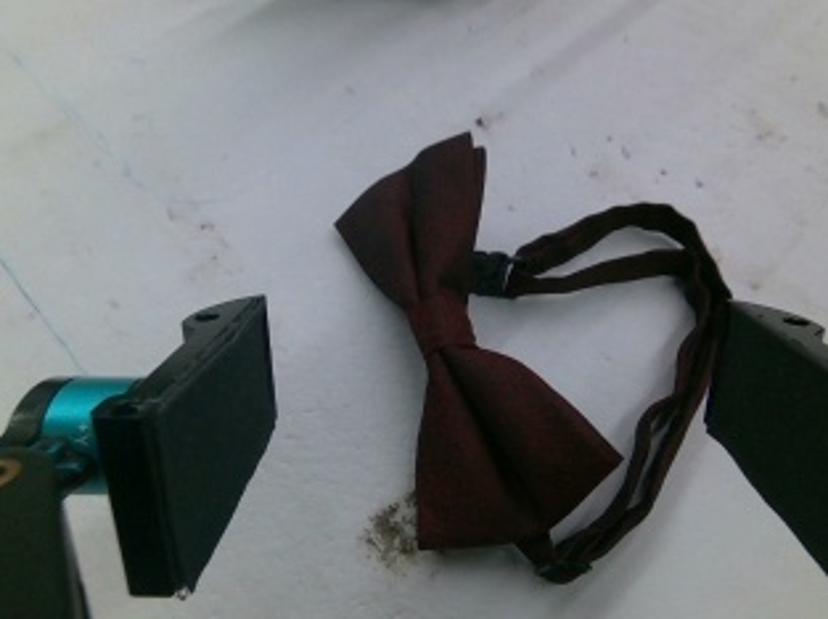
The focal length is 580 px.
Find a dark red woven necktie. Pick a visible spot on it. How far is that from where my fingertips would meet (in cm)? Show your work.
Where the fingertips would meet: pixel (482, 338), depth ≈ 11.4 cm
Dark red woven necktie: pixel (517, 458), depth ≈ 15.1 cm
Forward = object depth - fingertip depth = 15.1 - 11.4 = 3.7 cm
Right of the fingertips ≈ 1.2 cm
Down from the fingertips ≈ 3.4 cm
Total distance = √(forward² + right² + down²) = √(3.7² + 1.2² + 3.4²) = 5.2 cm
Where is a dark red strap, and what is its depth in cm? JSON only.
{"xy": [683, 263], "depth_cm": 19.5}
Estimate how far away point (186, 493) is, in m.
0.072
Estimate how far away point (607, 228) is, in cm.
20.4
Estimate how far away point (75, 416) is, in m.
0.075
